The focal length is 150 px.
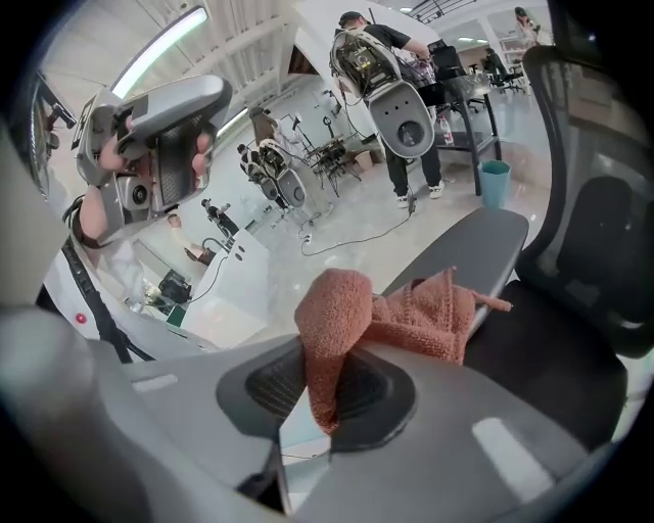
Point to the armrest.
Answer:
[461, 251]

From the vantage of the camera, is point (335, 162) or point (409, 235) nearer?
point (409, 235)

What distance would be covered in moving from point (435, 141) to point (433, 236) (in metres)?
0.934

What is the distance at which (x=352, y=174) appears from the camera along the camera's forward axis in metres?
2.660

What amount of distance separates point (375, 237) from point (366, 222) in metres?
0.282

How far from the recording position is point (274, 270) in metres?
1.972

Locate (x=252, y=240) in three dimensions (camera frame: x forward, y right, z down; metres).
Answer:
(2.278, -1.110, -0.266)

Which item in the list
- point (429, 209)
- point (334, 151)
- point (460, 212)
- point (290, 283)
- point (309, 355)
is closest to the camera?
point (309, 355)

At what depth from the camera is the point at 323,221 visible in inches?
81.76

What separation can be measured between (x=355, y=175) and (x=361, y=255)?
1.941 m

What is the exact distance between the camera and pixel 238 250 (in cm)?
177.1

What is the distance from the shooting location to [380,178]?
1.952 meters

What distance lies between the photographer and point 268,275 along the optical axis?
1.984 m

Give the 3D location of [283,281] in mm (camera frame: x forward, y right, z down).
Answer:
(1690, -455, 268)

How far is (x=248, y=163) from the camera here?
2537mm

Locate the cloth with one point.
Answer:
(409,317)

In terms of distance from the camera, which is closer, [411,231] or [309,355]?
[309,355]

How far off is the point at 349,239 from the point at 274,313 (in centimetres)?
104.7

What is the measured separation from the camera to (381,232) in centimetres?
131.3
